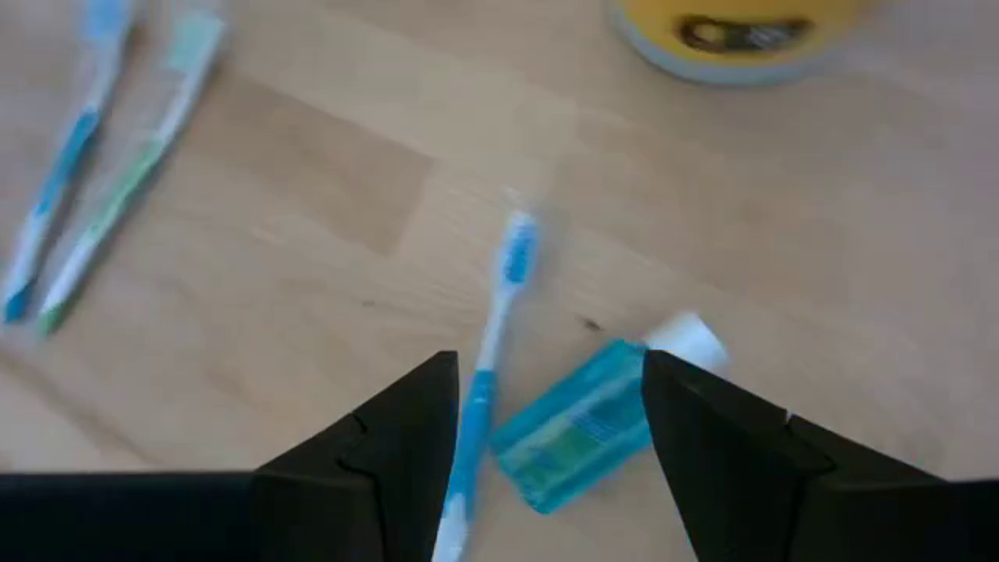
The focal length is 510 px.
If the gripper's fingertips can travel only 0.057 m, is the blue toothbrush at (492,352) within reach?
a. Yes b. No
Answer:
b. No
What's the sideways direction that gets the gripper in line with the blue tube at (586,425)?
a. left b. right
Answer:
b. right
